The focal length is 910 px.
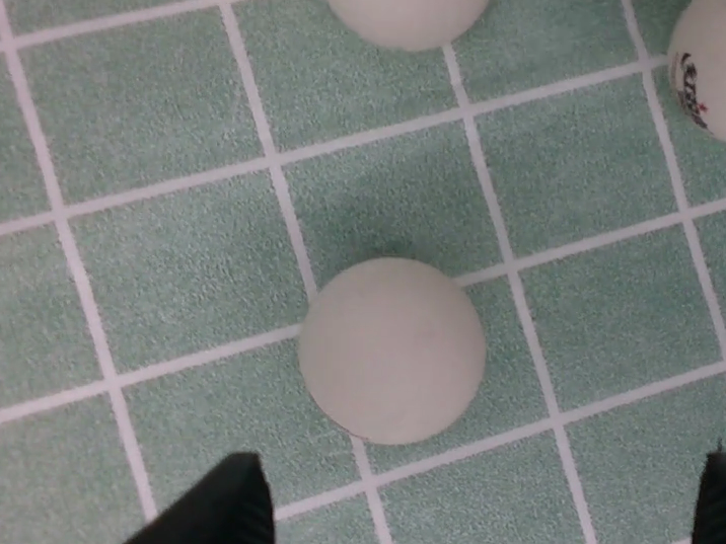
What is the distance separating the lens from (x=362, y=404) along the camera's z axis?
0.186 metres

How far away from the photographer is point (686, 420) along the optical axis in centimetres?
22.2

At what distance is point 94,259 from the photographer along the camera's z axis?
0.699 feet

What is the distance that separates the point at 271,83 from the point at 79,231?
0.055 m

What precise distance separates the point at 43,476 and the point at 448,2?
13.5 centimetres

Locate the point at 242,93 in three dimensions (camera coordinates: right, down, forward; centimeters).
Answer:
(-2.8, -4.2, 21.9)

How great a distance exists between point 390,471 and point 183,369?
53 millimetres

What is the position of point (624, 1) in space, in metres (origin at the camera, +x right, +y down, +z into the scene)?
(0.067, -0.069, 0.230)

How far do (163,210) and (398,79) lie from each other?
63 mm

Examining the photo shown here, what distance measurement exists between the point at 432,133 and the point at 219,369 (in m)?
0.075

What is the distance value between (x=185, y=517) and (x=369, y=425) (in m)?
0.092

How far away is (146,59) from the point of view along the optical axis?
21.8cm

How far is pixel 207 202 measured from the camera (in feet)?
0.709

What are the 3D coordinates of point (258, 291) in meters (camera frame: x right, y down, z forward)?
(-0.024, 0.005, 0.216)

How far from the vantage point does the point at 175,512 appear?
100 millimetres

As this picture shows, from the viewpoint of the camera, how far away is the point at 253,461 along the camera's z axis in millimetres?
111

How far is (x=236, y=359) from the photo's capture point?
0.702 ft

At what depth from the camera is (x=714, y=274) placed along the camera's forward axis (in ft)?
0.742
